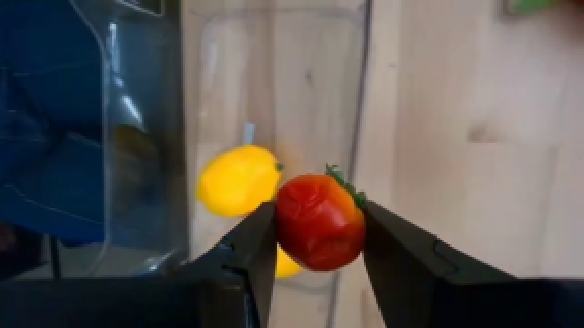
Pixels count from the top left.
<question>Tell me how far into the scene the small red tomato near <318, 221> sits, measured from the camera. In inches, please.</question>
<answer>3.5 inches.</answer>
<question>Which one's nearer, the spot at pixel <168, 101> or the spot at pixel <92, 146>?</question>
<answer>The spot at pixel <168, 101>.</answer>
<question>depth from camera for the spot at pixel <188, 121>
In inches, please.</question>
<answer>11.1 inches.</answer>
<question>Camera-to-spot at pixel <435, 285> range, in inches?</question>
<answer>2.4 inches.</answer>
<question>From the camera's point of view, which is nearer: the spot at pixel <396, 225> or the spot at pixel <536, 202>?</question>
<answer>The spot at pixel <396, 225>.</answer>
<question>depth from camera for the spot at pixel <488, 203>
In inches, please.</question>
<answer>7.8 inches.</answer>
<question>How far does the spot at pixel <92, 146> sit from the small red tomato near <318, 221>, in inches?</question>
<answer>20.7 inches.</answer>
